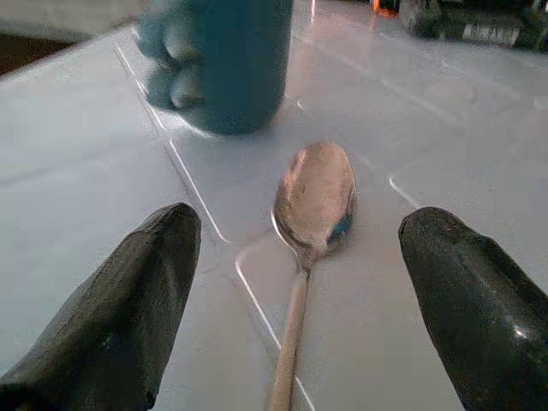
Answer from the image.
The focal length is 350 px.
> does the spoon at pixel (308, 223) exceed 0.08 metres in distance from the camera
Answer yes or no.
yes
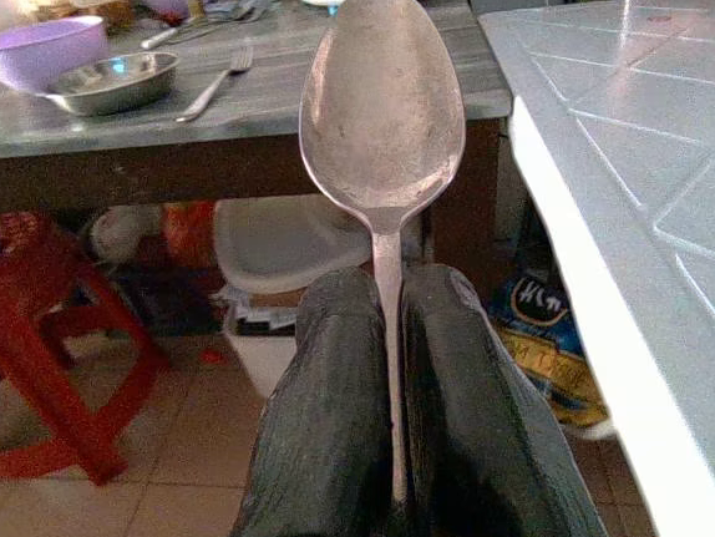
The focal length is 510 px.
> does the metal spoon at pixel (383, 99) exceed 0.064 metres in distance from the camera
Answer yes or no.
yes
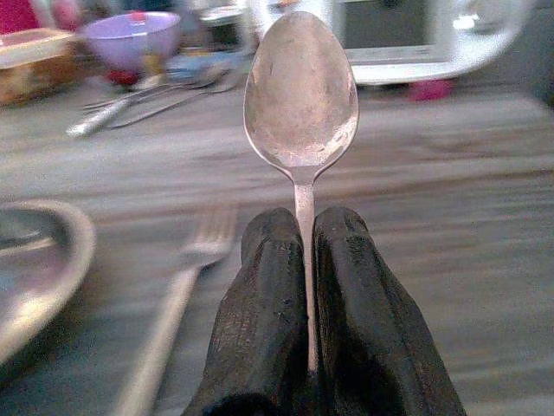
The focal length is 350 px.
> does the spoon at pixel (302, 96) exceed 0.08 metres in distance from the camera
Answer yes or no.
yes
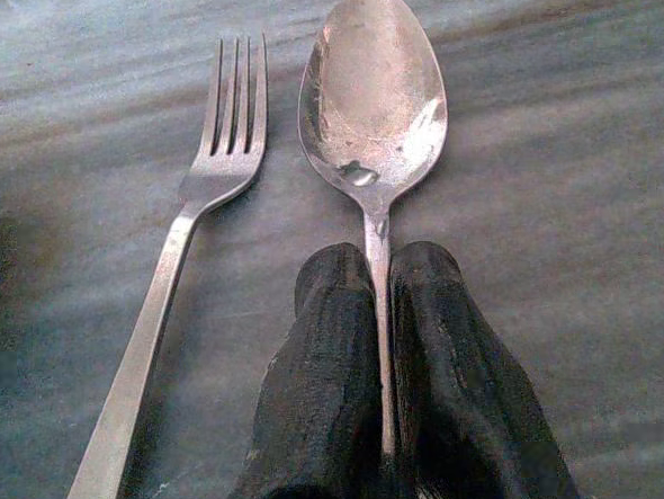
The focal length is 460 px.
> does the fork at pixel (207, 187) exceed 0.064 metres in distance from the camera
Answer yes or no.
yes
